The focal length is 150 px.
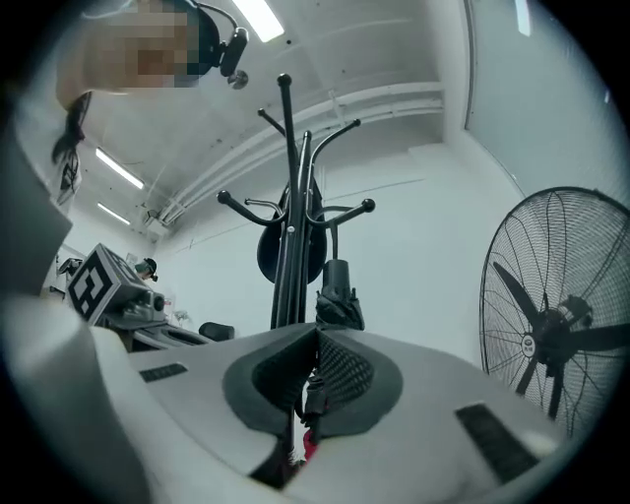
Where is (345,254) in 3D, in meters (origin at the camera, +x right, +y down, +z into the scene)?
(0.207, 0.035, 1.044)

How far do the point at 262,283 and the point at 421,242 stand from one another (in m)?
1.258

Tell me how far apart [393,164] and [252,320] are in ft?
6.159

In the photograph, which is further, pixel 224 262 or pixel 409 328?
pixel 224 262

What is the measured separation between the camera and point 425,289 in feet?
2.418

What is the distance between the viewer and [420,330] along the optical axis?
0.664 metres

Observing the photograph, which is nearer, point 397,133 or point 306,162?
point 306,162

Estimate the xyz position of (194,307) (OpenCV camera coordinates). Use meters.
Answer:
(-1.533, 0.733, 1.495)

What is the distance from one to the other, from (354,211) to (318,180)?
4.712 feet

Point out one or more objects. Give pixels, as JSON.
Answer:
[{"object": "thin dark strip", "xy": [312, 394]}]

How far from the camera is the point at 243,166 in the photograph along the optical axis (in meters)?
1.585

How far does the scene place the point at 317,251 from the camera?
0.920ft

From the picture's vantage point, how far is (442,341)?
58.5cm

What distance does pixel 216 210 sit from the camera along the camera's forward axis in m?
2.248

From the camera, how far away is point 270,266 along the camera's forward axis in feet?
0.876

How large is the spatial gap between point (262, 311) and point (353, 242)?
0.896 meters

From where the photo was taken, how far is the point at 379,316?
0.792 metres

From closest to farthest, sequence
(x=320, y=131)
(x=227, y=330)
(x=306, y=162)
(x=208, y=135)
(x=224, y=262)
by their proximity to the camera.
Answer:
(x=306, y=162)
(x=227, y=330)
(x=320, y=131)
(x=224, y=262)
(x=208, y=135)
